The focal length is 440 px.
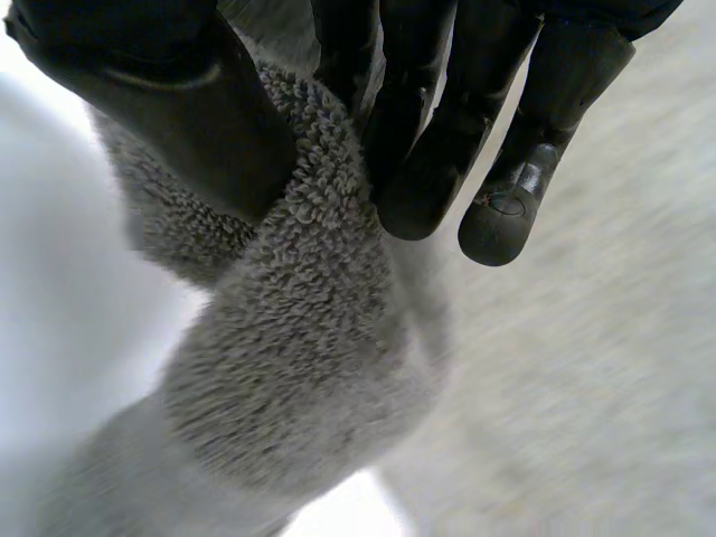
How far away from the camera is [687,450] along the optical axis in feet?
1.72

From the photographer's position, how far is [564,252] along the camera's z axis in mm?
593

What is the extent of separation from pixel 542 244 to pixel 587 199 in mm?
85

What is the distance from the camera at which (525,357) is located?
58.8 centimetres

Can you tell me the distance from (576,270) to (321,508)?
1.417 feet

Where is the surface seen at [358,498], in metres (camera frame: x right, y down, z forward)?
(0.005, 0.274, 0.515)

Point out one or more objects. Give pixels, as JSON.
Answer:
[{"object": "towel", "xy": [291, 358]}]

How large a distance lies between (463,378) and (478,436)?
0.08 m

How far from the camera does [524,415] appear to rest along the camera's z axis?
22.80 inches

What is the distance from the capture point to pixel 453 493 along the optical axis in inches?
23.29

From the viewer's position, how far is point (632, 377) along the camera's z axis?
0.55 meters

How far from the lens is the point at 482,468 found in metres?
0.58

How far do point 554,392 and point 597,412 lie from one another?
56 mm

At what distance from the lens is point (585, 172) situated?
1.960 feet

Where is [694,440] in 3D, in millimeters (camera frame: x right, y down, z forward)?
(408, 210, 523)
